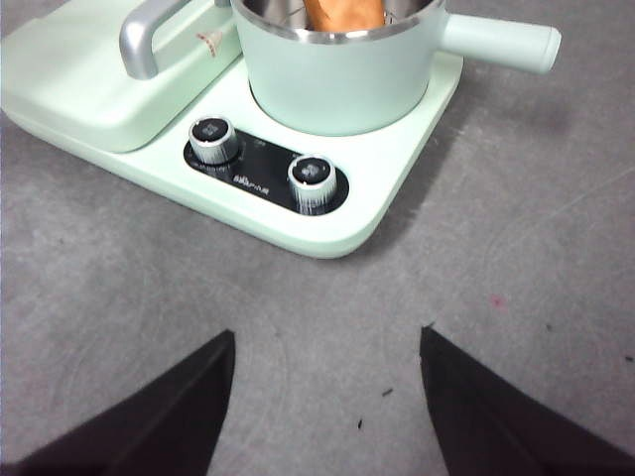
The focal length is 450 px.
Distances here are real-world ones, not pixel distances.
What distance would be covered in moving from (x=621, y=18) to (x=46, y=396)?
68.2 cm

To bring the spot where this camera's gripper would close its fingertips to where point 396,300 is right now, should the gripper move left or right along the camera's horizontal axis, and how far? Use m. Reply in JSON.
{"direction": "right", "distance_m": 0.052}

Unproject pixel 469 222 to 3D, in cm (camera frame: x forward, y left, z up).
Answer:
(36.9, -11.9, 1.2)

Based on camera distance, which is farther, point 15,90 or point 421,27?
point 15,90

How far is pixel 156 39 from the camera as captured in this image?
0.349m

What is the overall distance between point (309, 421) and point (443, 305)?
0.412 ft

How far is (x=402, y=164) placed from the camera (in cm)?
33.4

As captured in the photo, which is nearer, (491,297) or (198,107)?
(491,297)

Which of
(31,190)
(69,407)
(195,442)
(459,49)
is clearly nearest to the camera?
(195,442)

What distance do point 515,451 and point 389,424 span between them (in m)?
0.231

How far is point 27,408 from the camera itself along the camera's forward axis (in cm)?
29.8

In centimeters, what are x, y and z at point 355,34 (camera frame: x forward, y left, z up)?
(28.1, -1.9, 12.7)

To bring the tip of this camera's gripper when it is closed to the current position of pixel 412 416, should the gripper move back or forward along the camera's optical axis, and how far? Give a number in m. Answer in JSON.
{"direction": "forward", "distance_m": 0.165}

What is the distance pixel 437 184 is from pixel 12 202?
1.227 feet

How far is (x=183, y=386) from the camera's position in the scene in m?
0.090

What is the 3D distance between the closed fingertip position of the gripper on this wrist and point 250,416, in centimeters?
19.5

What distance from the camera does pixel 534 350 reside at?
30.8 cm

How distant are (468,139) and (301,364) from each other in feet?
0.853

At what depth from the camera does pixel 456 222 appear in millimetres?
370

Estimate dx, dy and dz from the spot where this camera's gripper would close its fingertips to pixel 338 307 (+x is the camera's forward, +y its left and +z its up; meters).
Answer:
(0.208, -0.009, -0.023)

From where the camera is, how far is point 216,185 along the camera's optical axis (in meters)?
0.327

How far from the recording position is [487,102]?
447 millimetres

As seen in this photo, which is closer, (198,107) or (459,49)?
(459,49)

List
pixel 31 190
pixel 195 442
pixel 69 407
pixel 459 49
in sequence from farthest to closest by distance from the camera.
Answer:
1. pixel 31 190
2. pixel 459 49
3. pixel 69 407
4. pixel 195 442

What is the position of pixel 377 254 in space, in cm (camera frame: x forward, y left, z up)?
(35.5, -4.1, -1.4)

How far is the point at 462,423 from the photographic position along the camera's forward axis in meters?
0.091

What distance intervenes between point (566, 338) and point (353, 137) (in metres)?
0.211
